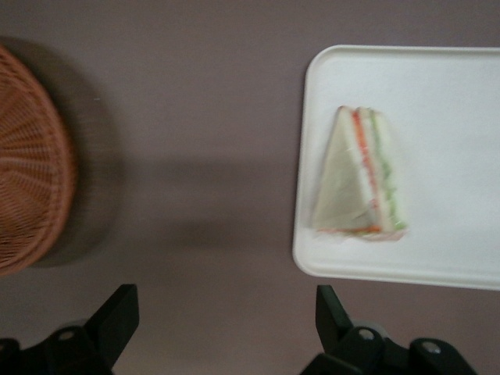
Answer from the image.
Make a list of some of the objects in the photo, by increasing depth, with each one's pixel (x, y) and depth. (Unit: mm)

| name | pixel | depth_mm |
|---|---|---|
| white tray | [443, 105] | 329 |
| sandwich | [358, 195] | 357 |
| brown wicker basket | [38, 169] | 374 |

